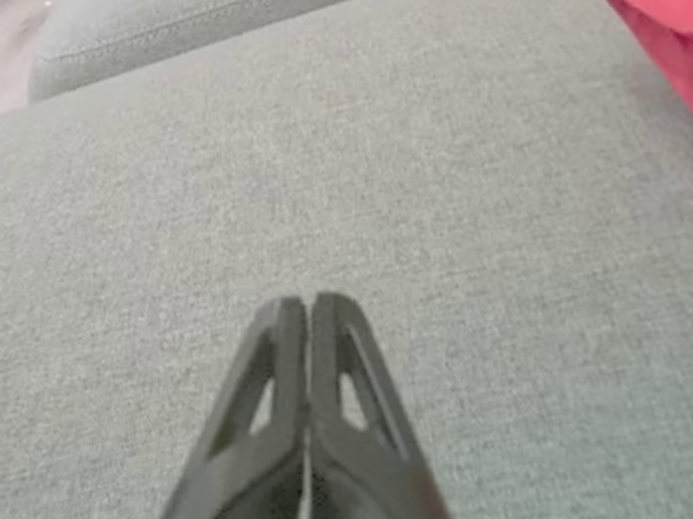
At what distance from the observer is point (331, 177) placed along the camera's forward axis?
273 millimetres

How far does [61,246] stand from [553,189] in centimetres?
16.3

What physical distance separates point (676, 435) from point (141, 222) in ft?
0.598

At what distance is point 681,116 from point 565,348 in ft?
0.308

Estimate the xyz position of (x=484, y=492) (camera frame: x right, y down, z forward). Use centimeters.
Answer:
(2.8, 4.7, 17.5)

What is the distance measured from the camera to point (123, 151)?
336mm

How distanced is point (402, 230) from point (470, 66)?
97mm

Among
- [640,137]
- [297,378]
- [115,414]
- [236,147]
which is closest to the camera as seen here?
[297,378]

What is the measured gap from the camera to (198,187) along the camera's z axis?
29.2 cm

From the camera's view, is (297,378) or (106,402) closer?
(297,378)

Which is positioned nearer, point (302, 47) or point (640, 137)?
point (640, 137)

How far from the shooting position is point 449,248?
0.230m

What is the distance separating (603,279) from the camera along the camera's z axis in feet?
0.683

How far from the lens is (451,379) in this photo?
0.197 metres

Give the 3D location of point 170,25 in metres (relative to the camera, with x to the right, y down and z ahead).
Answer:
(-0.133, -0.178, 0.638)

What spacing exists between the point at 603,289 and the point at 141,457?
11.8 centimetres

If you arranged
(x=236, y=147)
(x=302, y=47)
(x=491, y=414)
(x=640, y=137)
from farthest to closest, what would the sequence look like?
1. (x=302, y=47)
2. (x=236, y=147)
3. (x=640, y=137)
4. (x=491, y=414)

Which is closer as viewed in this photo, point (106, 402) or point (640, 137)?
point (106, 402)

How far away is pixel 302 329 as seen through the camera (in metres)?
0.097

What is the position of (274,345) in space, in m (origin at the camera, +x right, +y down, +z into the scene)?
(-0.008, 0.010, 0.095)

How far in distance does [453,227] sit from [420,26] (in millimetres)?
152

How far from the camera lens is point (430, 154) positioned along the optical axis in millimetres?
267

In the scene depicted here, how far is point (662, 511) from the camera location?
0.536 ft
